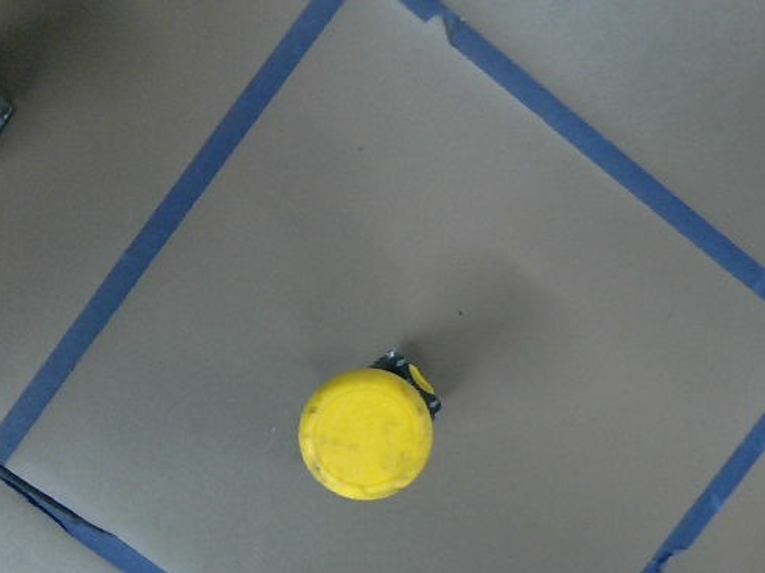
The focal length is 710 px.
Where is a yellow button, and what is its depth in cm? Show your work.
Pixel: (367, 430)
Opposite edges: (306, 464), (424, 405)
Span in pixels = sqrt((424 - 306)^2 + (464 - 405)^2) = 132 px
True span ≈ 3.8 cm
Depth = focal length * true span / span in pixels = 710 * 3.8 / 132 = 20.4 cm
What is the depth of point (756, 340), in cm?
28.8
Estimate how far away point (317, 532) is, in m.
0.28
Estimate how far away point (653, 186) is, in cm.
28.2
